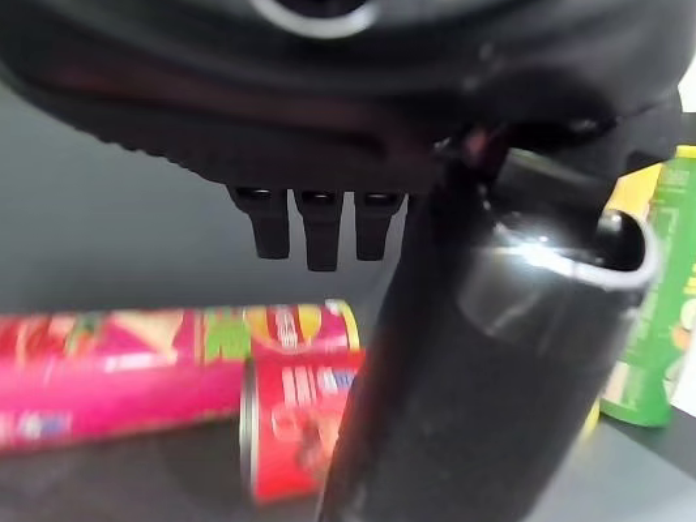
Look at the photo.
Can you tell how far point [287, 466] is from the camera? No need to be exact. Tell me briefly.
Answer:
About 0.18 m from the camera.
For point [648, 142] and point [251, 478], whose distance to the camera is larger? Tell me briefly.
Answer:
The more distant is point [251, 478].
What's the distance to point [67, 384] from the camera position? No need to be exact. Tell me briefly.
Answer:
Around 0.21 m.
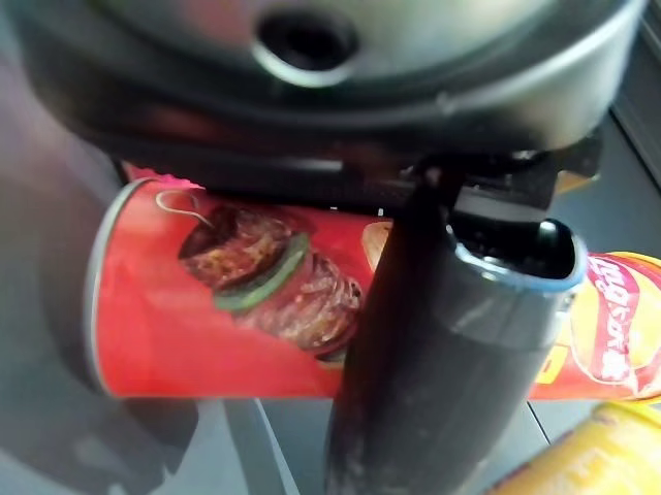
Can you tell how far point [260, 226] is from the camera? No need to be exact. Tell me briefly.
Answer:
About 0.08 m from the camera.
For point [210, 334] and point [194, 454], whose distance to the camera is larger? Tell me briefly.
Answer:
The more distant is point [194, 454].
What's the distance to point [83, 472] from the camera position? No need to be exact. Tell me briefly.
Answer:
Around 0.07 m.
